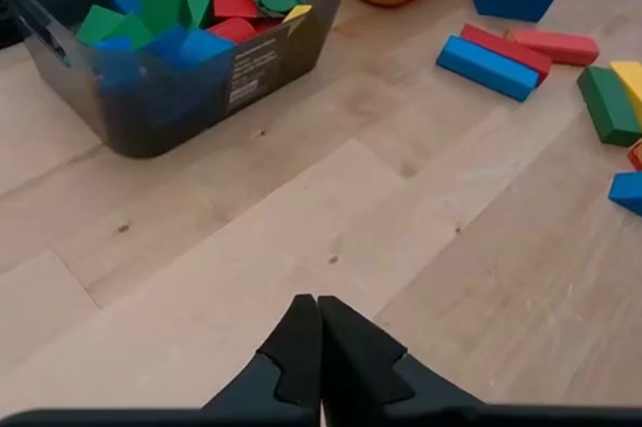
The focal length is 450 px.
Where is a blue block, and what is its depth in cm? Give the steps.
Pixel: (466, 59)
Edges: (444, 49), (533, 88)
Apparent size = sqrt((533 - 444)^2 + (88 - 49)^2) = 97 px
Actual size: about 7.4 cm
Distance = focal length * actual size / apparent size = 450 * 7.4 / 97 = 34.3 cm
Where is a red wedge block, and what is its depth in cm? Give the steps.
Pixel: (515, 52)
Edges: (470, 25), (548, 74)
Apparent size = sqrt((548 - 470)^2 + (74 - 25)^2) = 92 px
Actual size: about 7.6 cm
Distance = focal length * actual size / apparent size = 450 * 7.6 / 92 = 37.2 cm
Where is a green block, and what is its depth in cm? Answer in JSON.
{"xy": [600, 84], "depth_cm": 35.0}
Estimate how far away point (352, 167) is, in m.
0.290
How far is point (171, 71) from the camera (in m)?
0.231
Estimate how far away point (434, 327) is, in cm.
23.9
